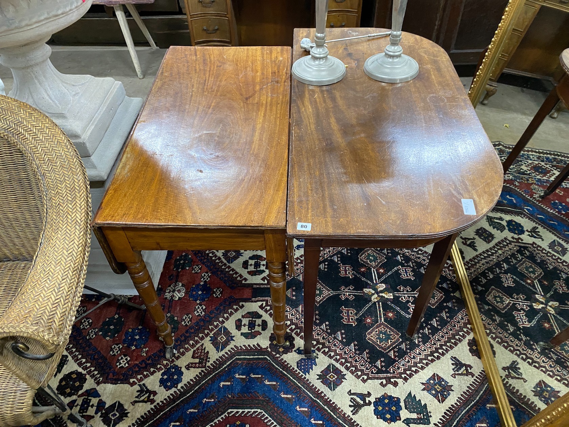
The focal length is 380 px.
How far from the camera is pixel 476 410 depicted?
122cm

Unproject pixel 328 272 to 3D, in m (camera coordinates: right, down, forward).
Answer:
(0.18, 0.25, 1.59)

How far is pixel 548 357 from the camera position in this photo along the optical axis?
1161 mm

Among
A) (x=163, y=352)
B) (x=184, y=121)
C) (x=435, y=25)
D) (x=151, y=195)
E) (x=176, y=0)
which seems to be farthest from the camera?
(x=176, y=0)

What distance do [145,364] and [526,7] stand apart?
6.93ft

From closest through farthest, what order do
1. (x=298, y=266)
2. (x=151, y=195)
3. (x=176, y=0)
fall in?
(x=151, y=195)
(x=298, y=266)
(x=176, y=0)

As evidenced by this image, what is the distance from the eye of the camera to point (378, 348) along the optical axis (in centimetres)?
136

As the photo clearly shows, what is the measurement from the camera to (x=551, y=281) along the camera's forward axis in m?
1.46

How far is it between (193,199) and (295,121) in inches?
14.8

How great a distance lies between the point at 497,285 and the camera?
151 centimetres

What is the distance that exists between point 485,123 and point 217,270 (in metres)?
1.85

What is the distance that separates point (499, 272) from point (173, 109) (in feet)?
4.62

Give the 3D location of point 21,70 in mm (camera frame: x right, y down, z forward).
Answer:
(-844, -458, 1203)

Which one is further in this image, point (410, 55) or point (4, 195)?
point (410, 55)

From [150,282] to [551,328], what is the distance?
1.32 meters

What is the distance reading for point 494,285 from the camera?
4.95 ft

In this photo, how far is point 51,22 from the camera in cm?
104

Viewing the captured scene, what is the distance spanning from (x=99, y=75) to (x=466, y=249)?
2772 mm

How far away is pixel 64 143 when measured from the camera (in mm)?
914

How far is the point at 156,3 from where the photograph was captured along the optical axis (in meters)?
2.98

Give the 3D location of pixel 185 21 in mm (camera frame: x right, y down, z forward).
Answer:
(-791, -1534, 3008)

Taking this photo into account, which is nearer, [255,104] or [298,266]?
[255,104]

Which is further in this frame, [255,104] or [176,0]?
[176,0]
